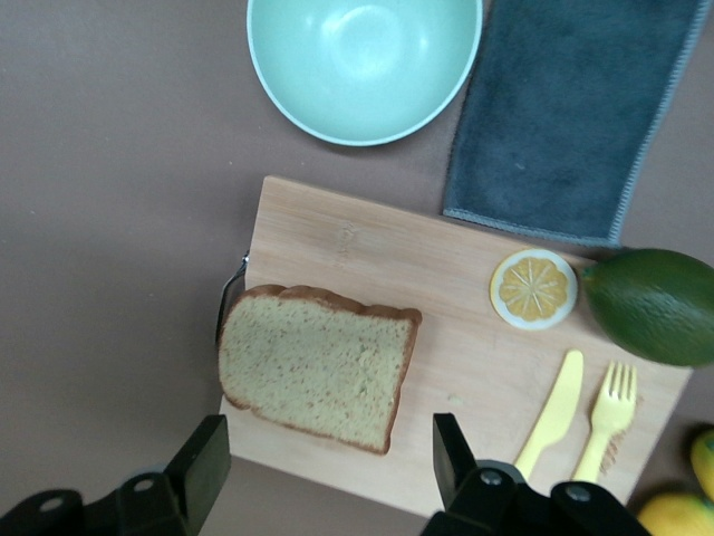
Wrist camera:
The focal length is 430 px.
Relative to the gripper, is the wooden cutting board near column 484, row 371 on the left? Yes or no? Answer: No
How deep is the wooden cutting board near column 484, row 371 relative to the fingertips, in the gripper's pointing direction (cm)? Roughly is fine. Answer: 15 centimetres
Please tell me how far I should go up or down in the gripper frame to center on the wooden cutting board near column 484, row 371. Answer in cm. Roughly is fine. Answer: 3 centimetres down
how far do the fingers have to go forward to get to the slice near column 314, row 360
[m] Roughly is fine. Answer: 0.16 metres
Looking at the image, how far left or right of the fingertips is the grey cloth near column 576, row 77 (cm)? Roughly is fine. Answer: 15 centimetres right
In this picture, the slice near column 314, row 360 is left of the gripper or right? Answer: Left
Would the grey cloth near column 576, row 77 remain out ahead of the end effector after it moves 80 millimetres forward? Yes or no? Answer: Yes
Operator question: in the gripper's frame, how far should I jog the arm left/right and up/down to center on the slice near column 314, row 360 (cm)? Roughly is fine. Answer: 2 centimetres left, then 3 centimetres down
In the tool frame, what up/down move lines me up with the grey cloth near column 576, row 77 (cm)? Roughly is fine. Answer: 17 centimetres up
